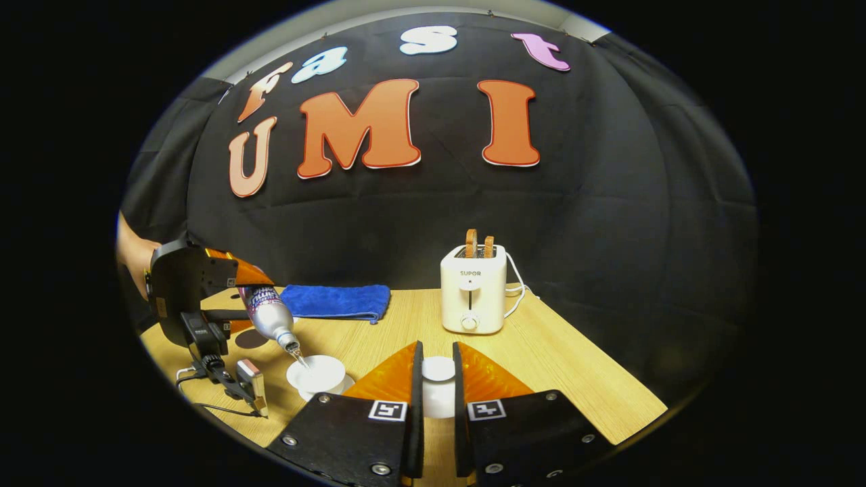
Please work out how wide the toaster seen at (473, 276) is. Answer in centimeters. That'd be about 11.3 cm.
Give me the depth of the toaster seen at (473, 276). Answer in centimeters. The depth is 35.1 cm.
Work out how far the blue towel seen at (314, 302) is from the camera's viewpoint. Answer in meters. Depth: 0.498 m.
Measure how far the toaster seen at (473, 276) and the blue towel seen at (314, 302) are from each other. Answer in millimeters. Around 427 mm.
